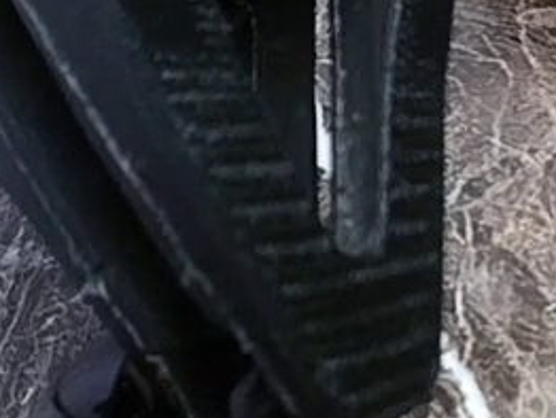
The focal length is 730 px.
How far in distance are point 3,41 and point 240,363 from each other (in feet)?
0.140

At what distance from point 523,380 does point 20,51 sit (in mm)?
142

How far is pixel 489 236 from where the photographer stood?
0.674 feet

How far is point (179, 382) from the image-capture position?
0.072m

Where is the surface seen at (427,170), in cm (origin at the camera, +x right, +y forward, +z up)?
(1.5, 7.1, 0.4)

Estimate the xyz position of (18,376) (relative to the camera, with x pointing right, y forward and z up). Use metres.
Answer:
(-0.088, 0.232, -0.057)

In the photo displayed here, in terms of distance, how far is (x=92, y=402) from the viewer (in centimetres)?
7.5

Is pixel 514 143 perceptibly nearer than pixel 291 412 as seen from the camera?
No

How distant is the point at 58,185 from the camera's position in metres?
0.072

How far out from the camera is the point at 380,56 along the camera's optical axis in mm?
72

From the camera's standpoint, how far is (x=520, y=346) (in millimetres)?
175

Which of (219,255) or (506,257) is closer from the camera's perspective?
(219,255)

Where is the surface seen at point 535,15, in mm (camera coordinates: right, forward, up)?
(104, 276, 78)

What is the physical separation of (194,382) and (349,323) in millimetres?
19

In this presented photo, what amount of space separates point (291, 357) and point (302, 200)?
0.51 inches

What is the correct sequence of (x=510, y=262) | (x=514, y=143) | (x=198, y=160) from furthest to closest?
(x=514, y=143) > (x=510, y=262) > (x=198, y=160)

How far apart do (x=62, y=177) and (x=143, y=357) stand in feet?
0.067

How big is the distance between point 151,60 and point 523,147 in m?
0.192

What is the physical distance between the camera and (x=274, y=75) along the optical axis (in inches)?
3.70

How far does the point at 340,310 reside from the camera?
0.062m

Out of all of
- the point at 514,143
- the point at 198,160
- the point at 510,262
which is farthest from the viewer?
the point at 514,143

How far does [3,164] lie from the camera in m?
0.078

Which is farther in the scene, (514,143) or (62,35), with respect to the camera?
(514,143)
